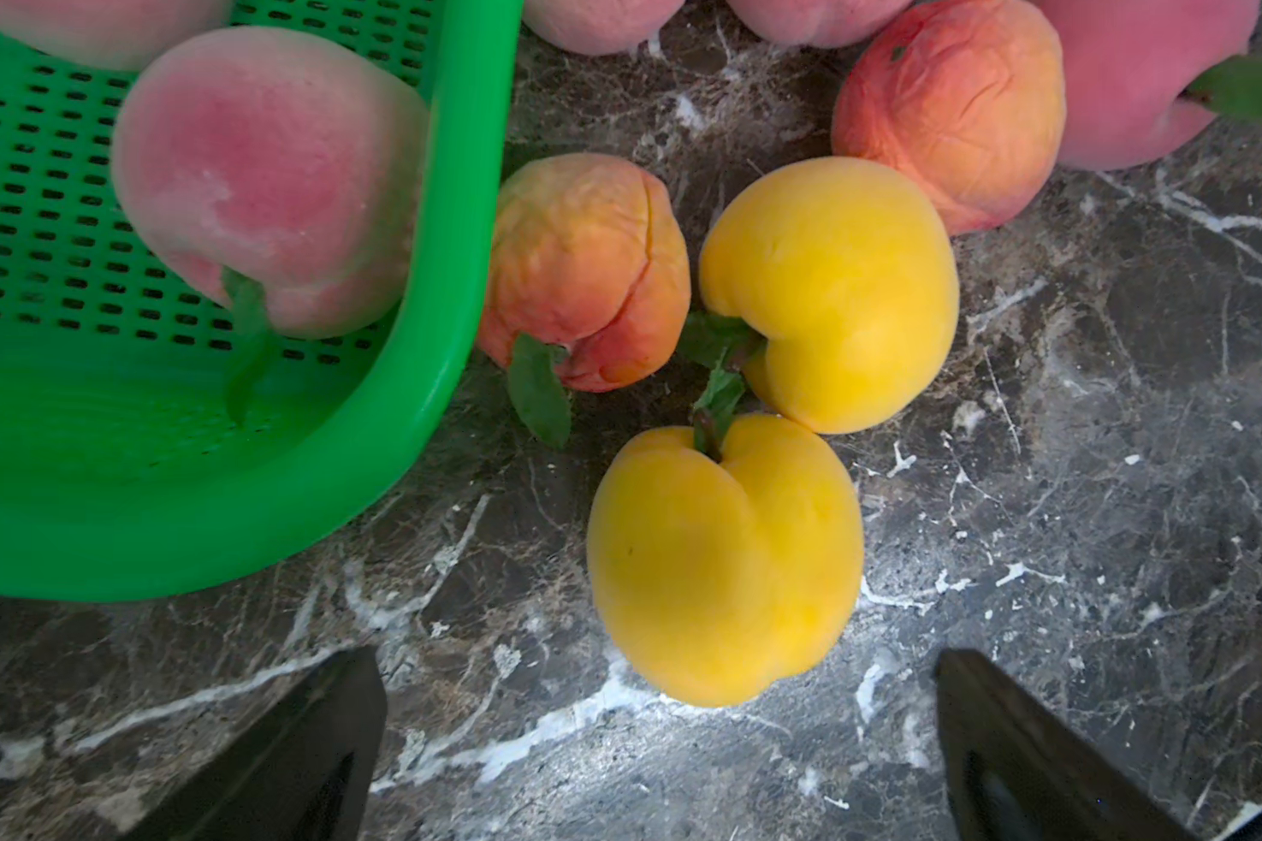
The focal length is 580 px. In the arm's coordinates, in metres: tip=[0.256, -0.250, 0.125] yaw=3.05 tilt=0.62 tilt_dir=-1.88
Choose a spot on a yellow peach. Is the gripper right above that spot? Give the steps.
Yellow peach: at (723, 559)
Going straight down, the gripper lands at: (624, 592)
Gap right in the image ≈ 0.024 m
Gap up in the image ≈ 0.008 m
Image right, in the arm's axes = (cos(yaw), sin(yaw)) = (cos(3.05), sin(3.05)) = (-0.996, 0.091)
Image up, in the arm's axes = (-sin(yaw), cos(yaw)) = (-0.091, -0.996)
Move = gap right × image right + gap up × image up = 0.024 × (-0.996, 0.091) + 0.008 × (-0.091, -0.996) = (-0.025, -0.006) m
Target = tip + move = (0.256, -0.250) + (-0.025, -0.006) = (0.231, -0.256) m
Length of the move = √((-0.025)² + (-0.006)²) = 0.026 m
Lined up (within 0.02 m)? 0.026 ≥ 0.02, so no
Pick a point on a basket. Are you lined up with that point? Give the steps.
Basket: at (105, 533)
Going straight down, the gripper lands at: (624, 592)
Gap right in the image ≈ -0.099 m
Gap up in the image ≈ 0.021 m
Image right, in the arm's axes = (cos(yaw), sin(yaw)) = (cos(3.05), sin(3.05)) = (-0.996, 0.091)
Image up, in the arm's axes = (-sin(yaw), cos(yaw)) = (-0.091, -0.996)
Move = gap right × image right + gap up × image up = -0.099 × (-0.996, 0.091) + 0.021 × (-0.091, -0.996) = (0.097, -0.030) m
Target = tip + move = (0.256, -0.250) + (0.097, -0.030) = (0.353, -0.280) m
Length of the move = √(0.097² + (-0.030)²) = 0.102 m
Lined up (within 0.02 m)? 0.102 ≥ 0.02, so no
